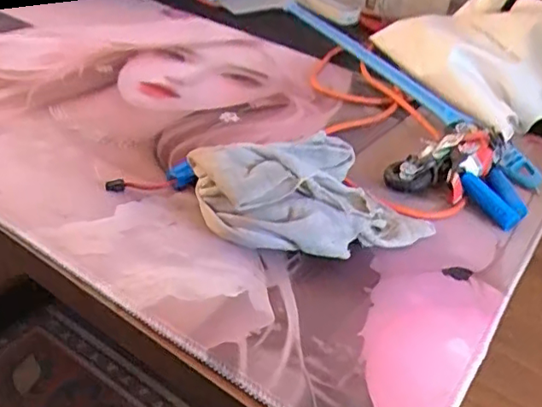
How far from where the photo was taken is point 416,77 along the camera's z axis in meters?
0.575

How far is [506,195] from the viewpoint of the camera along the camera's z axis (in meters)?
0.421

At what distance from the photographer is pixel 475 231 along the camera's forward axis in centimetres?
40.0

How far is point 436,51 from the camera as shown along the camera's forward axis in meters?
0.558

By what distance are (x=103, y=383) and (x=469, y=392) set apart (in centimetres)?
104.3

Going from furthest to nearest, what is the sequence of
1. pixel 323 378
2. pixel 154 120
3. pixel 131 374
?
pixel 131 374 → pixel 154 120 → pixel 323 378

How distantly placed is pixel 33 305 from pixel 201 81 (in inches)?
33.44

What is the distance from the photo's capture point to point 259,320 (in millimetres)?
312

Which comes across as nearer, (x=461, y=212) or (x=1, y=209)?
(x=1, y=209)

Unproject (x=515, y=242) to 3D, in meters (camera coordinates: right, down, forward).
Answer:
(0.171, 0.027, 0.397)

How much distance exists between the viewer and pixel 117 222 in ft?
1.199

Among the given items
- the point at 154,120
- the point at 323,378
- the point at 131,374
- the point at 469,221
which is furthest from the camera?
the point at 131,374

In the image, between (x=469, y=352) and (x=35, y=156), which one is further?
(x=35, y=156)

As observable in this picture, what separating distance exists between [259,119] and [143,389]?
833 millimetres

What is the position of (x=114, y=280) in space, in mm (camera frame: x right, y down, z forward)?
(-90, 45, 328)

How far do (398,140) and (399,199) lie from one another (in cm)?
11.4

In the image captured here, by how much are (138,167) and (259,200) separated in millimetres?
152

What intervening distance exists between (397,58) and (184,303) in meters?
0.390

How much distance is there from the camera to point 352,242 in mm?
363

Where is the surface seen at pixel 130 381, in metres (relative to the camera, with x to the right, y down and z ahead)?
(-0.294, 0.371, 1.183)

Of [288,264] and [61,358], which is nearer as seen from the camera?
[288,264]

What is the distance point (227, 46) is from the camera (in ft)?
2.144

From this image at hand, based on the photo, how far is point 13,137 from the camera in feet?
1.510
